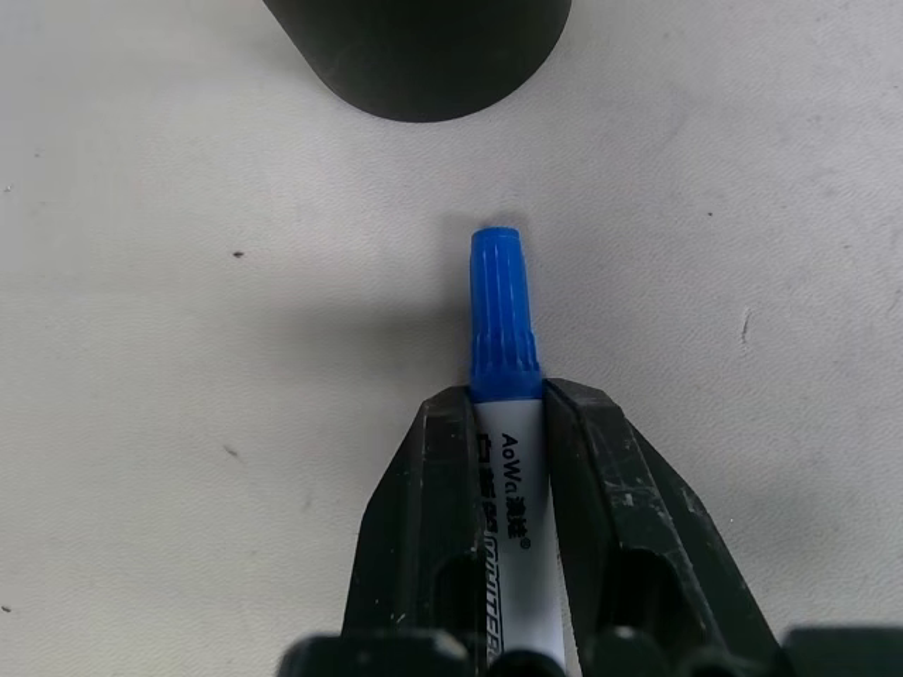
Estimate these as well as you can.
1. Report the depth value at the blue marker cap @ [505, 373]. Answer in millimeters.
approx. 96 mm
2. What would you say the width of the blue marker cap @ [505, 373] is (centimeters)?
approx. 1.1 cm
